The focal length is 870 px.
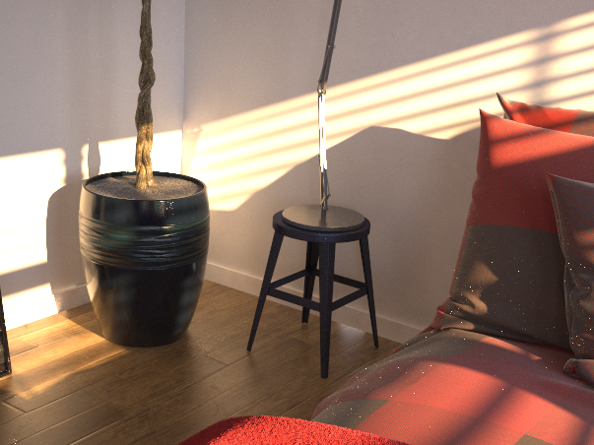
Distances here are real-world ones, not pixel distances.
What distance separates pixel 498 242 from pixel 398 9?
1159 mm

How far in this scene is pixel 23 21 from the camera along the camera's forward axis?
2953 millimetres

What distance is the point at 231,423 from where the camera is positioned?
153 cm

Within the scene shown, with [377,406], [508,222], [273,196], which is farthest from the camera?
[273,196]

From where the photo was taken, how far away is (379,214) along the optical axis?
3158 millimetres

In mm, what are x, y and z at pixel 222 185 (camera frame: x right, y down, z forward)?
(-301, -149, 3591)

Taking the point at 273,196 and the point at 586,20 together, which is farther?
the point at 273,196

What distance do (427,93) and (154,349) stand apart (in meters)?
1.28

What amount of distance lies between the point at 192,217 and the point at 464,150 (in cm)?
94

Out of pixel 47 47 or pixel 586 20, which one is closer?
pixel 586 20

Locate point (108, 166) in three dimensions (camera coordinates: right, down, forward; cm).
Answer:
(-71, -21, 338)

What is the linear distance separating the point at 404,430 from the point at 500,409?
0.67 feet

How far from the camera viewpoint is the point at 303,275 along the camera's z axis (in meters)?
3.19

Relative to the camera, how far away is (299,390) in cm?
280

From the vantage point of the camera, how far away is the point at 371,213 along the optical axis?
10.4 feet

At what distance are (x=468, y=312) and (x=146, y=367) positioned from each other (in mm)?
1256

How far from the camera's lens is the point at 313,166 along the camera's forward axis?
3.30m

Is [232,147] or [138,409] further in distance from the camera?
[232,147]

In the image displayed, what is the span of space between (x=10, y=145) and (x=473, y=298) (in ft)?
5.64

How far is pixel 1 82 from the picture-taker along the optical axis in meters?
2.94

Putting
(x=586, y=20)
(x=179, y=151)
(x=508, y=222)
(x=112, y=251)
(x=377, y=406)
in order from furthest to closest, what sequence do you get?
(x=179, y=151)
(x=112, y=251)
(x=586, y=20)
(x=508, y=222)
(x=377, y=406)

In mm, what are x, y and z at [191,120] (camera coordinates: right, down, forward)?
(-426, -414, 3622)

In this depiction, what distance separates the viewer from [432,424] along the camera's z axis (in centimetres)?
153
